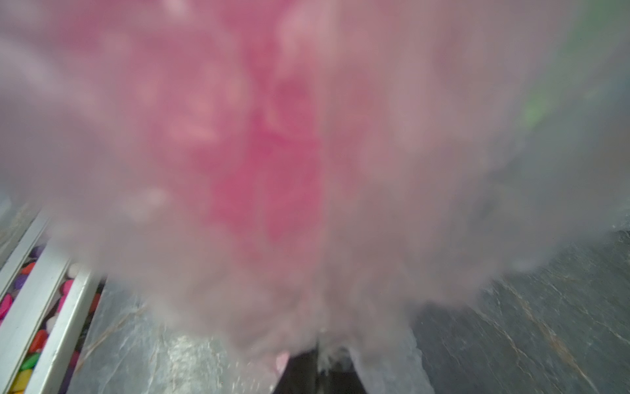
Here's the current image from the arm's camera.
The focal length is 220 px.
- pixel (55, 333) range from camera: 13 cm
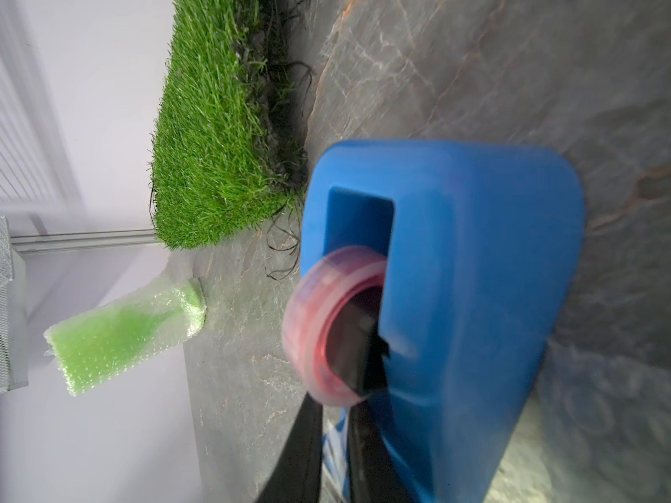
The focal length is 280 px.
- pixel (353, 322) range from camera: 7 cm
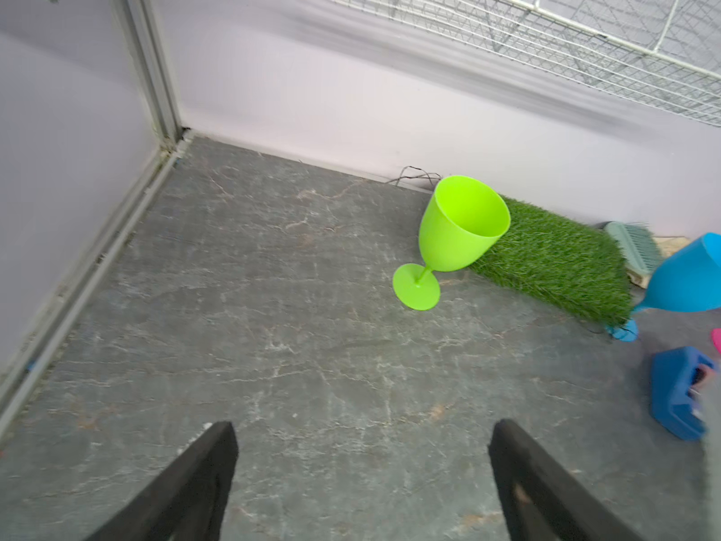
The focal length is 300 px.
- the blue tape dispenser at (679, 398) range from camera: 42 cm
